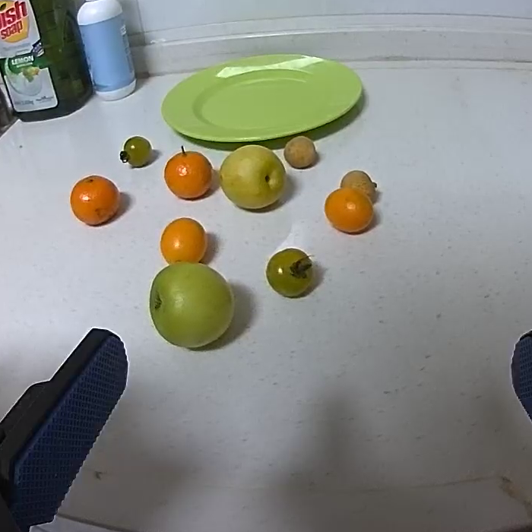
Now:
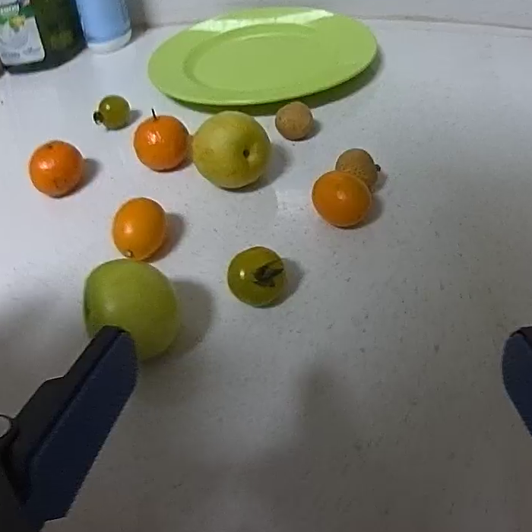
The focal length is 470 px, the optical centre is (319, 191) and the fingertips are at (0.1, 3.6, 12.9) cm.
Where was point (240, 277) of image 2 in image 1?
[278, 273]
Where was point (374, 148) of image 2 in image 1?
[370, 170]
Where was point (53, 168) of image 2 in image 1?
[95, 199]
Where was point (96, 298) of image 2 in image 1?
[166, 293]
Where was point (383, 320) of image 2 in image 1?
[394, 299]
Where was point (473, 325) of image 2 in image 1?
[466, 298]
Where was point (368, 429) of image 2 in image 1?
[394, 379]
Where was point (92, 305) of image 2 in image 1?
[162, 299]
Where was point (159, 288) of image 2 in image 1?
[218, 282]
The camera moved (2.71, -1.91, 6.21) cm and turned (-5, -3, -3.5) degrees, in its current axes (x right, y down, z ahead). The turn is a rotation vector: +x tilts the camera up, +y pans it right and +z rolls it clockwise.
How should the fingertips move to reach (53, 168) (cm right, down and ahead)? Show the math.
In image 1: (95, 199)
Lens distortion: too large to triangulate
Depth by eye ≈ 29.3 cm
Right of the camera ≈ -18.8 cm
Down from the camera ≈ -1.7 cm
Offset = (right, down, depth) - fingertips = (-18.8, -1.7, 29.3) - (0.1, 3.6, 12.9) = (-18.9, -5.3, 16.4) cm
Between the fingers? no
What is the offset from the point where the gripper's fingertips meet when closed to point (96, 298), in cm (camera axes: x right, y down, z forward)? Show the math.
In image 1: (166, 293)
Lens distortion: too large to triangulate
Depth by eye ≈ 18.9 cm
Right of the camera ≈ -9.9 cm
Down from the camera ≈ 4.7 cm
Offset = (right, down, depth) - fingertips = (-9.9, 4.7, 18.9) - (0.1, 3.6, 12.9) = (-10.0, 1.1, 6.0) cm
Between the fingers? no
